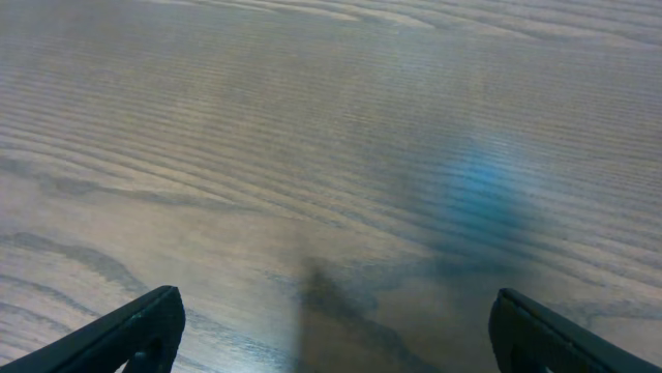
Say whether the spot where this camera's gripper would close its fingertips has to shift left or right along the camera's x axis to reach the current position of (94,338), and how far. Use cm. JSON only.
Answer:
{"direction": "left", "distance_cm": 4.5}

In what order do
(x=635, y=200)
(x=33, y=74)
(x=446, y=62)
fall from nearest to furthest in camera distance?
(x=635, y=200)
(x=446, y=62)
(x=33, y=74)

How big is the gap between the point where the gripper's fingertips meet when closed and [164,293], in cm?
4.4

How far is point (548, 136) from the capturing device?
0.21 meters

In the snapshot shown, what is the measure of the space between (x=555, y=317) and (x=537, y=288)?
4.39 inches

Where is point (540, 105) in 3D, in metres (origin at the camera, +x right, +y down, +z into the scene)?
(0.138, -0.055, 0.222)

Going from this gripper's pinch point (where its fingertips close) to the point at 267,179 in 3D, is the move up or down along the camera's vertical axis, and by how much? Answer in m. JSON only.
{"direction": "up", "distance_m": 0.039}

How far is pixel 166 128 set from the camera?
243 millimetres

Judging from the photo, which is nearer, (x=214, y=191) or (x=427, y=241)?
(x=427, y=241)

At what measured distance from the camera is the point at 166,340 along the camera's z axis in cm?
8.8

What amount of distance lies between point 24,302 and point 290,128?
0.19 metres

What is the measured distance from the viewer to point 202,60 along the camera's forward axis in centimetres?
27.5

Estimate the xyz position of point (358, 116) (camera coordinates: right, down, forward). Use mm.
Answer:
(17, -49, 232)

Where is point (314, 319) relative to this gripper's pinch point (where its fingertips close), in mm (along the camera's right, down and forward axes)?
(-9, 34, 78)

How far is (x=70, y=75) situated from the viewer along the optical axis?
0.28 metres

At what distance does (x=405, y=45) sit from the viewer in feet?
0.85

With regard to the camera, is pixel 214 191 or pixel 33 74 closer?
pixel 214 191

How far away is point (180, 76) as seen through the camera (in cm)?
26.8

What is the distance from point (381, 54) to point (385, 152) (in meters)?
0.09

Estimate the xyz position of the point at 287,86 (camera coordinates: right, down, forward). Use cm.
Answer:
(-3.5, -7.6, 25.2)

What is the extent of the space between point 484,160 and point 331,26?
167 millimetres

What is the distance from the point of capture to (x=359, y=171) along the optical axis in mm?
212

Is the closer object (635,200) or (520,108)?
(635,200)

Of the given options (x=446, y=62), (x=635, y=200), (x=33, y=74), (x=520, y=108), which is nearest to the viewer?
(x=635, y=200)

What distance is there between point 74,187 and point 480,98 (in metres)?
0.28

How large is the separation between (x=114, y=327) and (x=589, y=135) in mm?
255

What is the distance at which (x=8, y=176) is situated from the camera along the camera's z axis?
237 mm
